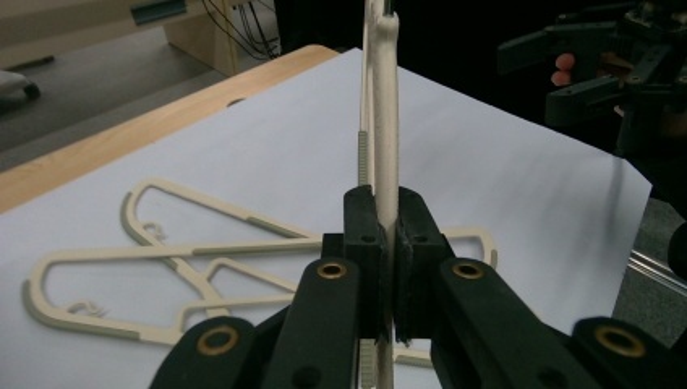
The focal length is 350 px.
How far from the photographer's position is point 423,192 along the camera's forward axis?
39.7cm

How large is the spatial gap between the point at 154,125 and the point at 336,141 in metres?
0.255

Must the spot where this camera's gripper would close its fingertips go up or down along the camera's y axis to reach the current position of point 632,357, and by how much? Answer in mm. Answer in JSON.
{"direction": "down", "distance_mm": 18}

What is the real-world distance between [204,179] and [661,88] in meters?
0.389

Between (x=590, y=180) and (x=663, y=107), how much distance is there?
234mm

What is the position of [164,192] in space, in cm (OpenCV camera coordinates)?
(-18.9, -0.2, 37.2)

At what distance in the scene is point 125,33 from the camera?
126.5 centimetres

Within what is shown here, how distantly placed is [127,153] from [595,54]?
19.64 inches

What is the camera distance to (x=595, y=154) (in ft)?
1.519

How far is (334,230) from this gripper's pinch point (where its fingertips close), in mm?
240

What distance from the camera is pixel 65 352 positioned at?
0.256 m

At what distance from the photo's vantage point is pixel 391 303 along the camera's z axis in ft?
0.275

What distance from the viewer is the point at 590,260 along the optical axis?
342 mm

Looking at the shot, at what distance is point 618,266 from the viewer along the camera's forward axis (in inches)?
13.34

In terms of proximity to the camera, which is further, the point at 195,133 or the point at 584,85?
the point at 195,133

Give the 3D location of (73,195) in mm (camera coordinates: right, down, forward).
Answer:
(-278, 2, 360)

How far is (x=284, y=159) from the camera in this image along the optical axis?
1.379 ft

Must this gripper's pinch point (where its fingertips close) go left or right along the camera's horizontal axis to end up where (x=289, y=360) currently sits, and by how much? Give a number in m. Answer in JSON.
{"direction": "left", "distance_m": 0.018}

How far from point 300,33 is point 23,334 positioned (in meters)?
1.437

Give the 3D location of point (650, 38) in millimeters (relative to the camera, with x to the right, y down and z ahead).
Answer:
(209, -105, 236)

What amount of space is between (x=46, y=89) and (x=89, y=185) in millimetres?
1605

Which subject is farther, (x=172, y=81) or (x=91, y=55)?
(x=91, y=55)

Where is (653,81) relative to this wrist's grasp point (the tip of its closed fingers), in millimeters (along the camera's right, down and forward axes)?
(179, -75, 99)

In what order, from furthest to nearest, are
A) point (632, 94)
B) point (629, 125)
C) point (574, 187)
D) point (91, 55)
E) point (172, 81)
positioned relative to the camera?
point (91, 55) → point (172, 81) → point (574, 187) → point (629, 125) → point (632, 94)

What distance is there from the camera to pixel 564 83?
288mm

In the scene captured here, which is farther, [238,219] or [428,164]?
[428,164]

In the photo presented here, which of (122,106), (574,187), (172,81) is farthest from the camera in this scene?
(172,81)
